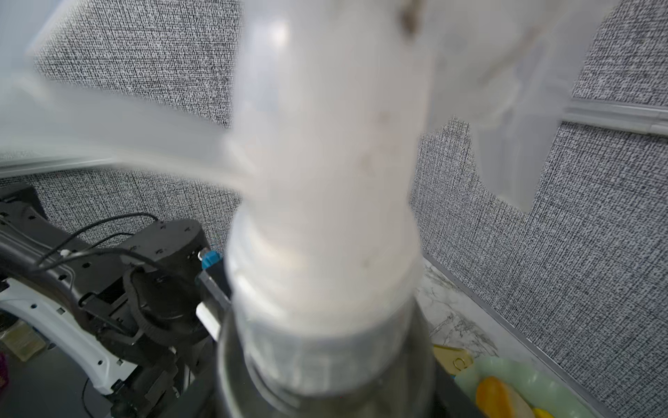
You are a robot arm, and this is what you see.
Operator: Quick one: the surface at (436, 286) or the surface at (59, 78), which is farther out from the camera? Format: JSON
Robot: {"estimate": "surface at (436, 286)"}
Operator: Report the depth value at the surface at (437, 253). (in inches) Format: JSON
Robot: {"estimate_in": 30.5}
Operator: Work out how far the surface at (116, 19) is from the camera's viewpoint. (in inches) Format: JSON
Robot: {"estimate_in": 17.0}
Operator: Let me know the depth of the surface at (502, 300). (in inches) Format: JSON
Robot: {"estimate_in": 23.7}
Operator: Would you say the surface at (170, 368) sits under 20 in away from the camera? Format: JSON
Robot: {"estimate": true}
